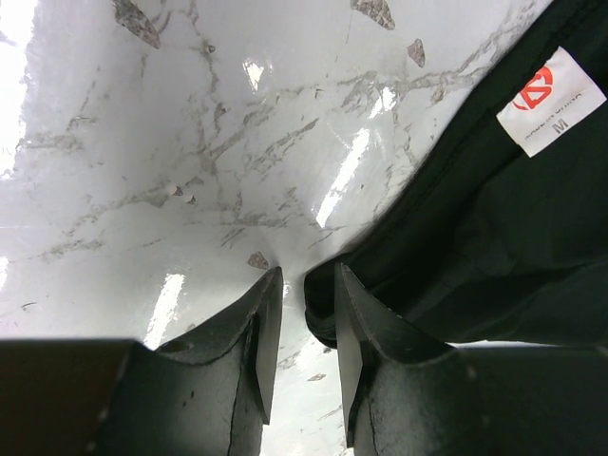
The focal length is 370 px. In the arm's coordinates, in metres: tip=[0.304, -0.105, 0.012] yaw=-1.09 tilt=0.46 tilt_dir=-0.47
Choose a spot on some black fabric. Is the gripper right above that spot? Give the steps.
Black fabric: at (490, 247)
Going straight down, the gripper lands at: (299, 267)
Offset right in the picture ~ 0.085 m
Offset up in the picture ~ -0.003 m
Picture right, in the arm's axes = (cos(yaw), sin(yaw)) = (cos(-1.09), sin(-1.09)) = (0.462, -0.887)
Picture up, in the arm's axes = (-sin(yaw), cos(yaw)) = (0.887, 0.462)
Move = offset right * picture right + offset up * picture up = 0.085 * (0.462, -0.887) + (-0.003) * (0.887, 0.462) = (0.037, -0.077) m
Goal = tip + move = (0.304, -0.105) + (0.037, -0.077) = (0.341, -0.182) m
Length of the move = sqrt(0.037**2 + (-0.077)**2) = 0.085 m
Lined up (within 0.02 m)? 0.085 >= 0.02, so no
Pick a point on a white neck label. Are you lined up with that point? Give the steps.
White neck label: at (560, 95)
Going straight down, the gripper lands at: (299, 267)
Offset right in the picture ~ 0.095 m
Offset up in the picture ~ 0.063 m
Picture right, in the arm's axes = (cos(yaw), sin(yaw)) = (cos(-1.09), sin(-1.09)) = (0.462, -0.887)
Picture up, in the arm's axes = (-sin(yaw), cos(yaw)) = (0.887, 0.462)
Move = offset right * picture right + offset up * picture up = 0.095 * (0.462, -0.887) + 0.063 * (0.887, 0.462) = (0.100, -0.055) m
Goal = tip + move = (0.304, -0.105) + (0.100, -0.055) = (0.404, -0.160) m
Length of the move = sqrt(0.100**2 + (-0.055)**2) = 0.114 m
Lined up (within 0.02 m)? 0.114 >= 0.02, so no
